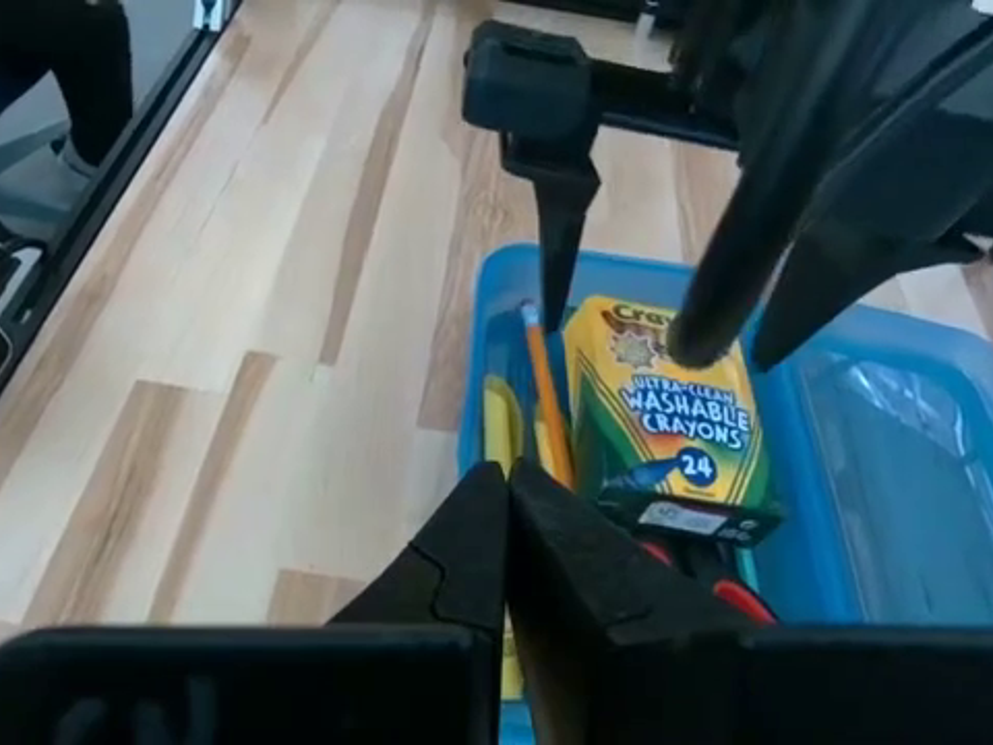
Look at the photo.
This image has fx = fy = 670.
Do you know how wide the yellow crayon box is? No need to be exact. 3 inches
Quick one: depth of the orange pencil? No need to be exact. 11 inches
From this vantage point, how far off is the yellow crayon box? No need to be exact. 10 inches
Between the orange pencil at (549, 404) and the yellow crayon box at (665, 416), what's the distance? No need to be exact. 2 inches
